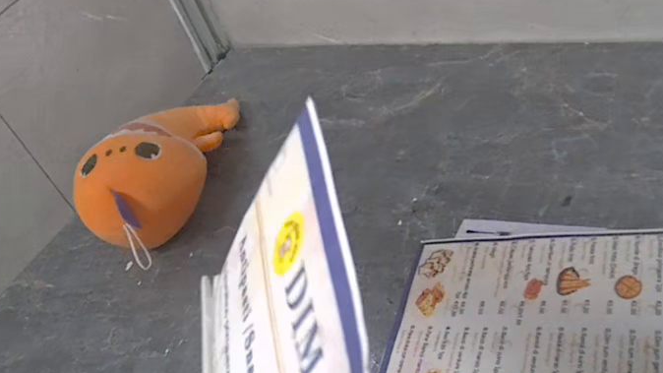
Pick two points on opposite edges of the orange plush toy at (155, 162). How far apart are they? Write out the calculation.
True size: about 9.1 cm
Opposite edges: (106, 138), (203, 187)
Apparent size = sqrt((203 - 106)^2 + (187 - 138)^2) = 109 px
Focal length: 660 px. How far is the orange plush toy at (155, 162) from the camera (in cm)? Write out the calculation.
Depth = focal length * true size / apparent size = 660 * 9.1 / 109 = 55.1 cm
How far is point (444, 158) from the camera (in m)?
0.528
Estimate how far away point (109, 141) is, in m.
0.582
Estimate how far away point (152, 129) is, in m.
0.598
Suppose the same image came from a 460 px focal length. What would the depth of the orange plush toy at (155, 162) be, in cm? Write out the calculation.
Depth = focal length * true size / apparent size = 460 * 9.1 / 109 = 38.4 cm
